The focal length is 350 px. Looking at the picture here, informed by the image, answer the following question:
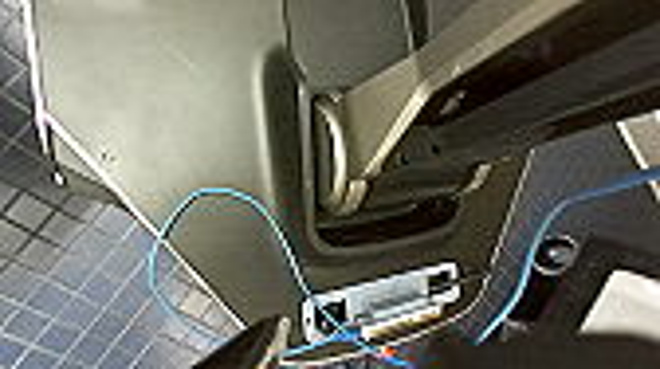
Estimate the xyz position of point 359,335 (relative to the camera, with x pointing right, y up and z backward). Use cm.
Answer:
(3.8, -15.7, -39.0)

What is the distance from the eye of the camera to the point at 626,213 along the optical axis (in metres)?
1.18

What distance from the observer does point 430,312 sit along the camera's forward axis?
16.43 inches

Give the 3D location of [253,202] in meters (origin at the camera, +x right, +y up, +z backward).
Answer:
(-0.073, -0.008, -0.357)

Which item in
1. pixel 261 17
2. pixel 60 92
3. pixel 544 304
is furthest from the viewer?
pixel 544 304

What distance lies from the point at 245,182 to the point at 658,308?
959 millimetres

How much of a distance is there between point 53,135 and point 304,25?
284 mm

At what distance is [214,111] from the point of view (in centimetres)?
35.1

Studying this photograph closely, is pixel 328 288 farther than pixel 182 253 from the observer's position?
Yes

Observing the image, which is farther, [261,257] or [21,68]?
[21,68]

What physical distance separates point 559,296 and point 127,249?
98.5cm

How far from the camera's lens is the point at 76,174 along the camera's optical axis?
0.34m

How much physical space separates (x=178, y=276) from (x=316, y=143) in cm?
46.8

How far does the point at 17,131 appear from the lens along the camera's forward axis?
20.94 inches

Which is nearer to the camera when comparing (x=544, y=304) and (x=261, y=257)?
(x=261, y=257)

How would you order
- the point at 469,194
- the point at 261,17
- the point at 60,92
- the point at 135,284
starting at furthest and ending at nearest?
the point at 135,284
the point at 469,194
the point at 261,17
the point at 60,92

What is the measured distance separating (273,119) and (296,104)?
0.04 m

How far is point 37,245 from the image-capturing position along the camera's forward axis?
0.56 m

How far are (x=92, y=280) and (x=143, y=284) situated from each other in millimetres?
80

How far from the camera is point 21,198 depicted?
54.7cm

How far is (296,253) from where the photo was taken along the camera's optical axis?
381 millimetres

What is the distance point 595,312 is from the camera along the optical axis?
823 millimetres

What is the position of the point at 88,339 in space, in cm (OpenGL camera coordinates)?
(-41.7, -25.7, -61.6)
